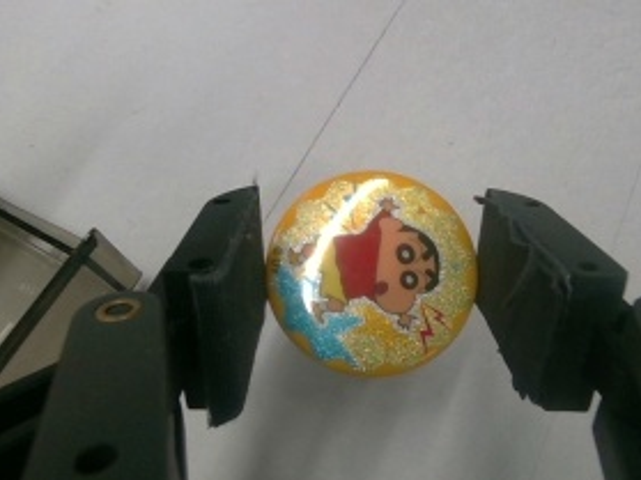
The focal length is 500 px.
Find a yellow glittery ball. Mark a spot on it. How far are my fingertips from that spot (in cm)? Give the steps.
Where the fingertips would meet: at (359, 254), depth ≈ 10.8 cm
Yellow glittery ball: at (373, 276), depth ≈ 9.3 cm
Ahead = object depth − fingertip depth = 9.3 − 10.8 = -1.5 cm
Right of the fingertips ≈ 0.2 cm
Down from the fingertips ≈ 0.5 cm
Distance = √(ahead² + right² + down²) = √((-1.5)² + 0.2² + 0.5²) = 1.6 cm
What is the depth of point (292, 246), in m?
0.095
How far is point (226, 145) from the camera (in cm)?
14.9
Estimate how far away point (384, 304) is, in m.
0.092
